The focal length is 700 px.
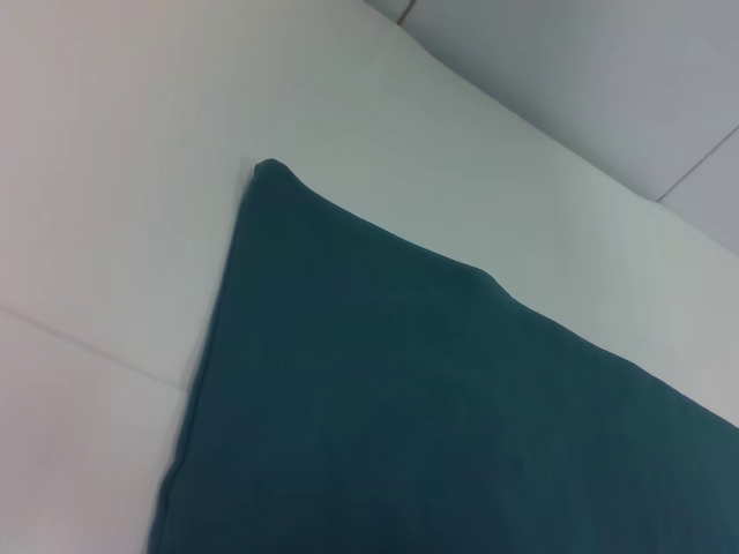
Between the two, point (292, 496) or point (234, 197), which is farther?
point (234, 197)

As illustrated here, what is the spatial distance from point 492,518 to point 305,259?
169 millimetres

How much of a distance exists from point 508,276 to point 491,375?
0.12 m

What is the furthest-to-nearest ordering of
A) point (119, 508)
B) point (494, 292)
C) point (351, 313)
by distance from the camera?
1. point (494, 292)
2. point (351, 313)
3. point (119, 508)

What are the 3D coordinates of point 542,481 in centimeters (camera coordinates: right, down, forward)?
(9.9, 11.0, 38.8)

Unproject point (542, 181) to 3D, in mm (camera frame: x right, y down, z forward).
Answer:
(180, -100, 704)

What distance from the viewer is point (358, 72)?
0.63 meters

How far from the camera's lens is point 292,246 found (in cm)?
40.0

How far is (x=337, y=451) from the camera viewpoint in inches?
12.58

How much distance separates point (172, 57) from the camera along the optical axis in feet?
1.55

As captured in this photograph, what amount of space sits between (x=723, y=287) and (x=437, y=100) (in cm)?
39.5

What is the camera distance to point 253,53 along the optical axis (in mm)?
540

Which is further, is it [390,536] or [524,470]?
[524,470]

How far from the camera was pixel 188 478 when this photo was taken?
0.877 ft

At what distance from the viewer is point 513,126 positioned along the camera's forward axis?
2.503ft

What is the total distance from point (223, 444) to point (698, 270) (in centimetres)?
66.7

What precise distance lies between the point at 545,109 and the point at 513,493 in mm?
542

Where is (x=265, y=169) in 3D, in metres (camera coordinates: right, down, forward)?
(-0.059, -0.069, 0.431)

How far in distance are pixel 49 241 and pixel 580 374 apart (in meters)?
0.35

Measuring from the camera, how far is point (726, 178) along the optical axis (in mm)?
846

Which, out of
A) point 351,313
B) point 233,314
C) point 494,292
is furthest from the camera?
point 494,292

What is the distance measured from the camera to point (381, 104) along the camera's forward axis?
23.97 inches

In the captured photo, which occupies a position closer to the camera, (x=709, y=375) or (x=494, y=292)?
(x=494, y=292)
